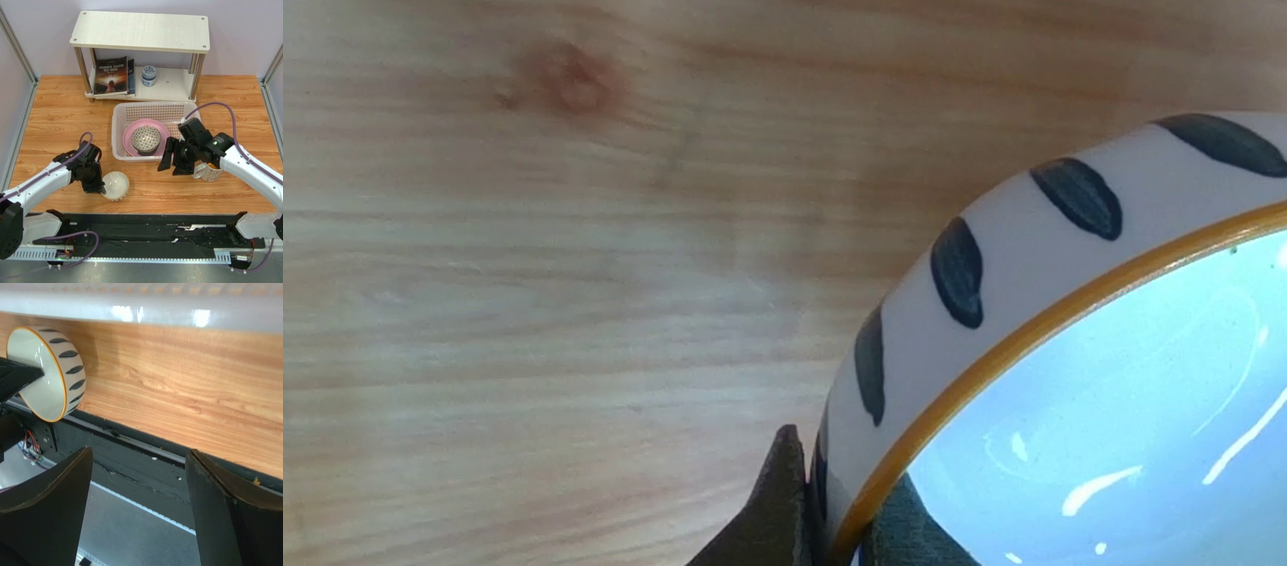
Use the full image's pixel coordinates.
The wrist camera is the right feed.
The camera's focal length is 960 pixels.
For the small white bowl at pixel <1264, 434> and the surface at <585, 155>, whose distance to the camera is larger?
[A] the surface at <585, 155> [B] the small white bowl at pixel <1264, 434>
B
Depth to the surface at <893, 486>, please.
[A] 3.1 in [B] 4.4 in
B
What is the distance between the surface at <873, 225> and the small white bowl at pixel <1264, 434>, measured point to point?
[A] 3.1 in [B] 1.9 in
A
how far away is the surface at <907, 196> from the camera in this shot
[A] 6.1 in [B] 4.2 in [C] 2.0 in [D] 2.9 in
A
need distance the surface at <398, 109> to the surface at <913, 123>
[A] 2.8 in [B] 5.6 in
A
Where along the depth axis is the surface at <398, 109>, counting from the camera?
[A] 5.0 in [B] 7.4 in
A
